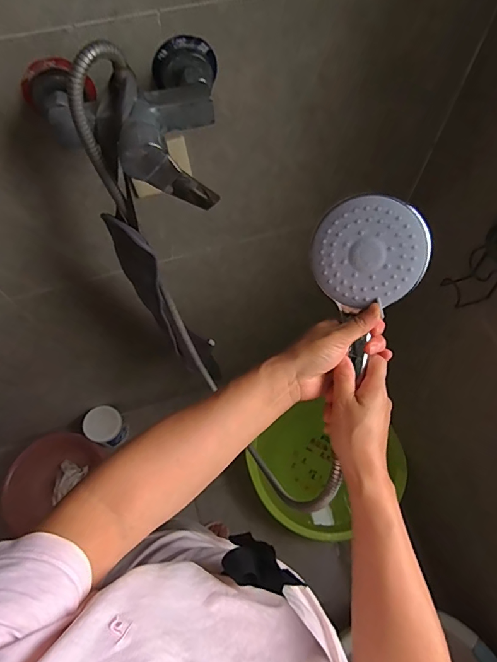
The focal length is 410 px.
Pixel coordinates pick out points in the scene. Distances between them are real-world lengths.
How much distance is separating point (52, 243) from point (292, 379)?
480 millimetres

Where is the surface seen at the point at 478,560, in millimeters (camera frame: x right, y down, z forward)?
(562, 563, 974)

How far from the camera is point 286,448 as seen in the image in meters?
1.311

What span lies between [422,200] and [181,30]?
533 mm

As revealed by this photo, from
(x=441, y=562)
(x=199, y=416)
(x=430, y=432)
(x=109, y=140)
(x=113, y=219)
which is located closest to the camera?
(x=199, y=416)

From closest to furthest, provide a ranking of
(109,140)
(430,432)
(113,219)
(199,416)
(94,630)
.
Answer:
(94,630) < (199,416) < (109,140) < (113,219) < (430,432)

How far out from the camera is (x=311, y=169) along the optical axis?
707 millimetres

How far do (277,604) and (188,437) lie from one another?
0.575 feet

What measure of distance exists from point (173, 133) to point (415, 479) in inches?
42.99

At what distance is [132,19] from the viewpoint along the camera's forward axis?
43.5cm

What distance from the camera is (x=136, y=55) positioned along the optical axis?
0.462 meters

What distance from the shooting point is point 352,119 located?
2.083ft

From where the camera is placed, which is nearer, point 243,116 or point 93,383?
point 243,116

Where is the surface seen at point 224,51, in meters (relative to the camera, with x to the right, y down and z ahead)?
(-0.028, -0.329, 0.487)

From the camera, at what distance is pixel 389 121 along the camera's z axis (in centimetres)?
66.6

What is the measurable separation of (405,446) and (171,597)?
97.4 centimetres

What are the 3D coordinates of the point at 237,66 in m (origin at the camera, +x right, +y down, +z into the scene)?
(-0.013, -0.324, 0.506)

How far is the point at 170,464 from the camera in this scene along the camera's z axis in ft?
1.125

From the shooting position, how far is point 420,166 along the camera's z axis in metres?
0.765

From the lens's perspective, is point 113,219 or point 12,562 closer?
point 12,562

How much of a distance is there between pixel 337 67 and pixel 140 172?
0.313 meters

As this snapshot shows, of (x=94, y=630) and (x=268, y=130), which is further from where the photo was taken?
(x=268, y=130)

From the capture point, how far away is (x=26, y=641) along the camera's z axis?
0.216 meters
